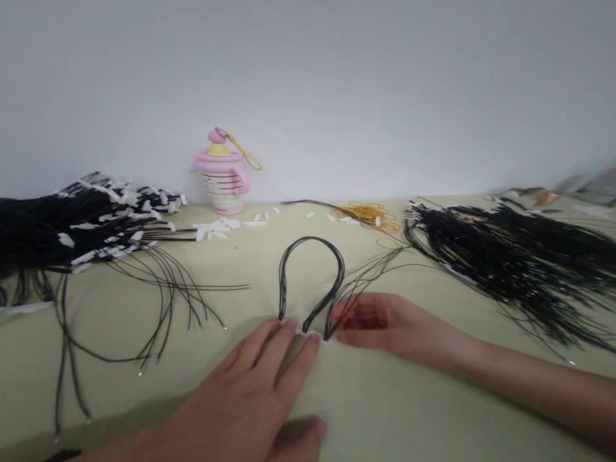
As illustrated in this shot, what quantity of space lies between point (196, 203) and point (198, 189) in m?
0.046

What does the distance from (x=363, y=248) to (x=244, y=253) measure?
0.224m

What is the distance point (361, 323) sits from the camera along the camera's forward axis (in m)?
0.233

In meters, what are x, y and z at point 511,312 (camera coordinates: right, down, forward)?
(0.266, 0.143, 0.288)

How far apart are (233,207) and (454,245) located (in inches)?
18.80

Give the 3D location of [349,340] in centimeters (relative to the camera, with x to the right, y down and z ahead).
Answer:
(3.7, 13.3, 19.0)

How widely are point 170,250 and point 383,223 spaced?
0.453 m

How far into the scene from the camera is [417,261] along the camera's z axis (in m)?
0.371

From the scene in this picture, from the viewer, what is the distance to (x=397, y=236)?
0.451 metres

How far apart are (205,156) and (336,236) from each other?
334 mm

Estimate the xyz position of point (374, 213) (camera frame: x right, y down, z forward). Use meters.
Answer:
(0.173, -0.061, 0.550)

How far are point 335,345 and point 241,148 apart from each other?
445 mm

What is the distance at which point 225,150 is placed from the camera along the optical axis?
393mm

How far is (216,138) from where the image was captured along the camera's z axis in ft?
1.200

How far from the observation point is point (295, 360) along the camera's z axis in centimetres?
18.3

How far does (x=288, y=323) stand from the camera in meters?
0.222

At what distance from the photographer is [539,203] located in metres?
0.722

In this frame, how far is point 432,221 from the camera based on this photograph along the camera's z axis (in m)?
0.499
